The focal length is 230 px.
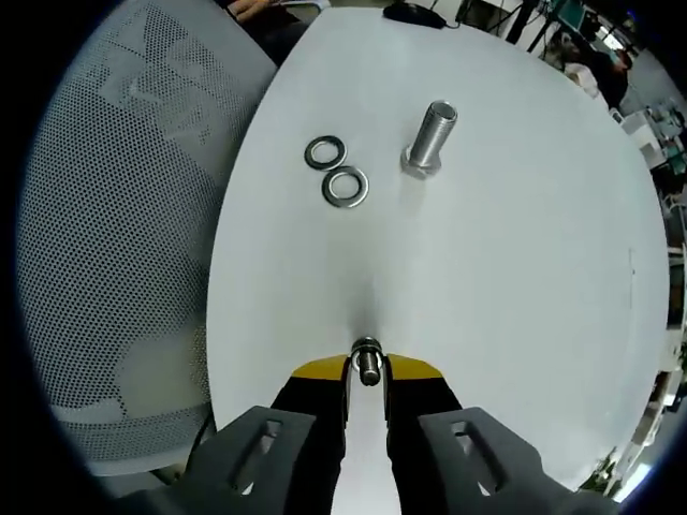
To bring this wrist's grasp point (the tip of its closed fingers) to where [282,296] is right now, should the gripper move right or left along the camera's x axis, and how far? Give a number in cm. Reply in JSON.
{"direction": "left", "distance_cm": 6.6}

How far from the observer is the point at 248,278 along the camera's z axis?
0.531 feet

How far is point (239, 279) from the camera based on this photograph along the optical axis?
0.531 feet

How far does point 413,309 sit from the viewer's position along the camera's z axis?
0.158m

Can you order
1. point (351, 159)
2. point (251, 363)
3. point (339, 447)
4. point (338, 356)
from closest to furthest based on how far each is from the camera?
point (339, 447) → point (338, 356) → point (251, 363) → point (351, 159)

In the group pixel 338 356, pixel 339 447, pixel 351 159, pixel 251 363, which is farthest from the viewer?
pixel 351 159

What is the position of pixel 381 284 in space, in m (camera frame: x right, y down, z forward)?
(0.018, 0.020, 0.161)

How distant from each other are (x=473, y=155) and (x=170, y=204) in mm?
276

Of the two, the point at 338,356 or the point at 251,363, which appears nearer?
the point at 338,356

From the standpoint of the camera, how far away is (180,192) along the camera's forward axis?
0.150 meters

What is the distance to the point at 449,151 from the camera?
0.179 meters

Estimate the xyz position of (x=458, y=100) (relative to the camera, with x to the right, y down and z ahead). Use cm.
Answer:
(11.4, -17.5, 19.1)

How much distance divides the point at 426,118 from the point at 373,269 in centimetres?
11.0

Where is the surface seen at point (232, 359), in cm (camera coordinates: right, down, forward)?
(-10.1, 8.4, 15.2)

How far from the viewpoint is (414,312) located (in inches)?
6.22

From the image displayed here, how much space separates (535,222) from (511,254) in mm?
50

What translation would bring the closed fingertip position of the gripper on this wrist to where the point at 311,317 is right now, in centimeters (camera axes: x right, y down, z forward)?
(-4.4, -1.2, 3.0)

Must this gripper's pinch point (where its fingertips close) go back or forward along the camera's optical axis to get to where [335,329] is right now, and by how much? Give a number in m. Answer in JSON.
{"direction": "forward", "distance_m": 0.029}

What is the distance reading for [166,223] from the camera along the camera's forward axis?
140mm

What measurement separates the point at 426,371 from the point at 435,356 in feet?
0.253

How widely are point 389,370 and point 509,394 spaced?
15.5 cm

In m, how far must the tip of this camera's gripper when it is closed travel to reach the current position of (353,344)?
0.030

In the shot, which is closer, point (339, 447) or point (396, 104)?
point (339, 447)

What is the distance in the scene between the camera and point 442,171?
17.6 cm

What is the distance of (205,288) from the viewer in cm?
18.3

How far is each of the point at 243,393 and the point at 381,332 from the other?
5.02 inches

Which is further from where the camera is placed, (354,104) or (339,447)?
(354,104)
